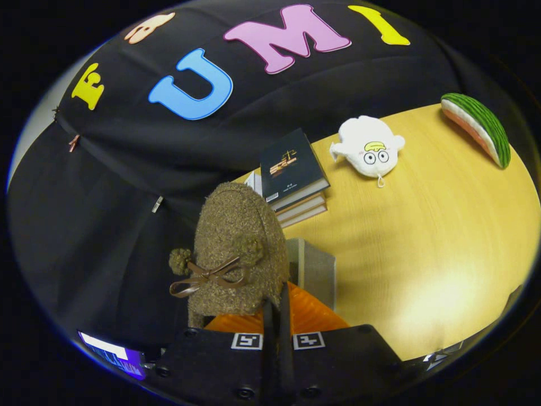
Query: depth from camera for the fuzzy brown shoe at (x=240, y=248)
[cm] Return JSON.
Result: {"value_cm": 12.2}
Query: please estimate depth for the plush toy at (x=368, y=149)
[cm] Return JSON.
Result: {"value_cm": 38.6}
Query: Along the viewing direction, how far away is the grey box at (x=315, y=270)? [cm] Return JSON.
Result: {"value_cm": 27.2}
